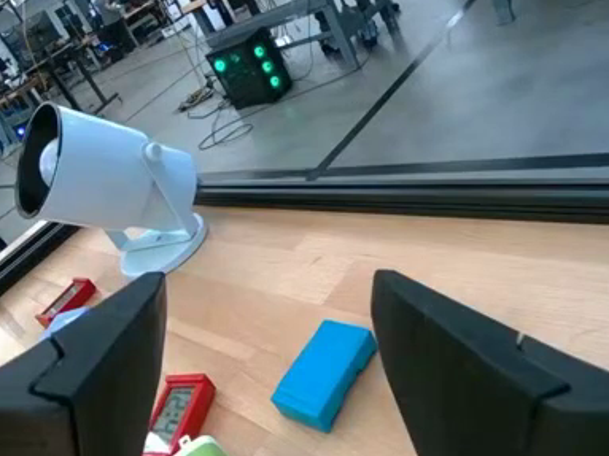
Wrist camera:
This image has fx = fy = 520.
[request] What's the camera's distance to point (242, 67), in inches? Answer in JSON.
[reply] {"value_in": 142.9}
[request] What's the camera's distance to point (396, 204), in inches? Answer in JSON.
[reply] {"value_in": 16.1}
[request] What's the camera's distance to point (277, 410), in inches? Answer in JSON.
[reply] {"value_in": 12.1}
